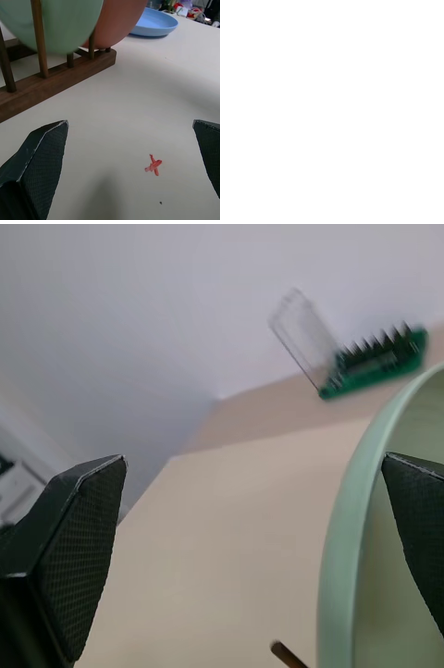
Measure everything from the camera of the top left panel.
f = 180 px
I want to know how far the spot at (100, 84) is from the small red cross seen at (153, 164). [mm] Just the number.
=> 134
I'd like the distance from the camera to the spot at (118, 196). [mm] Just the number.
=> 136
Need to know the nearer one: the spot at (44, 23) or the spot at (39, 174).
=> spot at (39, 174)
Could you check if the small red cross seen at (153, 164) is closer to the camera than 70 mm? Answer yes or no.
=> no
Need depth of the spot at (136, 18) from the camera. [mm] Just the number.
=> 233
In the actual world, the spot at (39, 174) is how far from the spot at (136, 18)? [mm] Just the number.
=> 227
